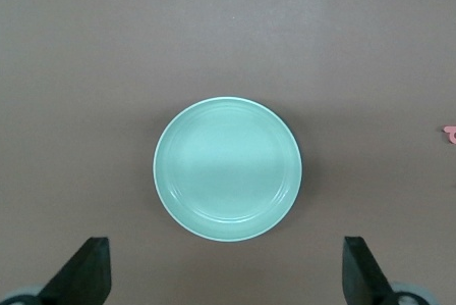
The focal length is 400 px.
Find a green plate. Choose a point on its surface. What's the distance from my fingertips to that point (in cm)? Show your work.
Where the fingertips would meet: at (227, 245), depth ~ 16.4 cm
Green plate: at (227, 160), depth ~ 54.8 cm
Forward = object depth - fingertip depth = 54.8 - 16.4 = 38.4 cm
Right of the fingertips ~ -2.4 cm
Down from the fingertips ~ 2.7 cm
Total distance = sqrt(forward**2 + right**2 + down**2) = sqrt(38.4**2 + (-2.4)**2 + 2.7**2) = 38.6 cm
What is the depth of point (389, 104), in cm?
53.9
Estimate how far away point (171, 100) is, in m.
0.54
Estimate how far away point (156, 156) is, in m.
0.52
